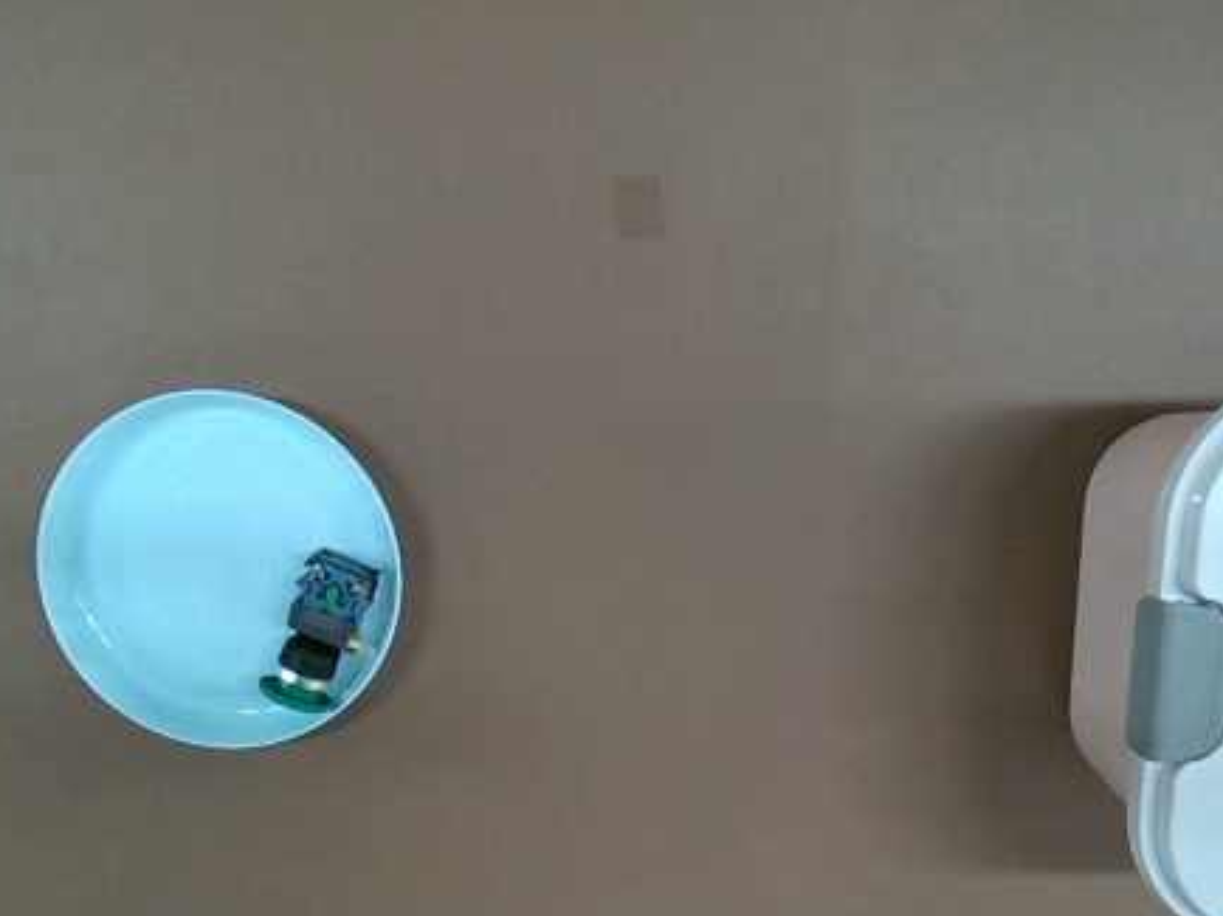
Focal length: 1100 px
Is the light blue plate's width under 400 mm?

Yes

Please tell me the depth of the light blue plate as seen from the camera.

Approximately 560 mm

